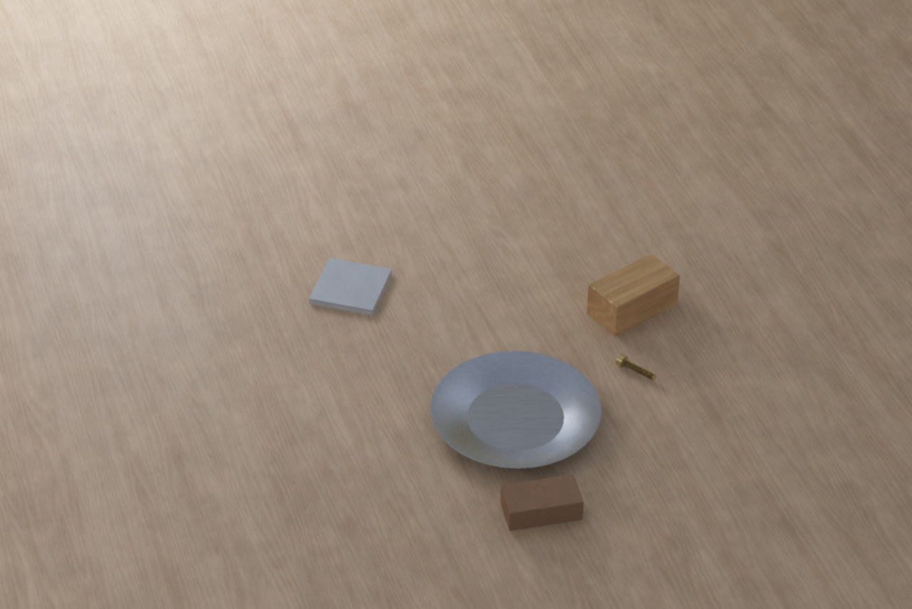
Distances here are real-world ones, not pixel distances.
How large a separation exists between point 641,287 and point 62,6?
104.2 cm

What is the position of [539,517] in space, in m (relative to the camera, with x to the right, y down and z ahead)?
(0.091, 0.232, 2.460)

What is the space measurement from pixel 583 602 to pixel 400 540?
0.215 meters

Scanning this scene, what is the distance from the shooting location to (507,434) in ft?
8.447

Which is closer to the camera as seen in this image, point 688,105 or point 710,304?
point 710,304

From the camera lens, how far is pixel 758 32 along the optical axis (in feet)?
10.510

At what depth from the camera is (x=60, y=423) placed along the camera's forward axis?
2594 millimetres

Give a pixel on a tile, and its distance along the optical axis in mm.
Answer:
(350, 287), 2764 mm

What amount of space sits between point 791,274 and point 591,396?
13.87 inches

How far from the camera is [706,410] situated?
8.568 feet

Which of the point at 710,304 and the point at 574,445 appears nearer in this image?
the point at 574,445

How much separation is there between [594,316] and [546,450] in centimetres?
24.3

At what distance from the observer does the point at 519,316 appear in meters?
2.736

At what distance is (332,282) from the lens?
277.1 centimetres

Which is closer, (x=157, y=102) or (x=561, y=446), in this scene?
(x=561, y=446)

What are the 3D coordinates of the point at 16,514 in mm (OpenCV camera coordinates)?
(-483, 231, 2484)

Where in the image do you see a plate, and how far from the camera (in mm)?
(516, 409), 2606 mm

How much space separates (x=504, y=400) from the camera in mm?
2618

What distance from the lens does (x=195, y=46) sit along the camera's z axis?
317.4cm
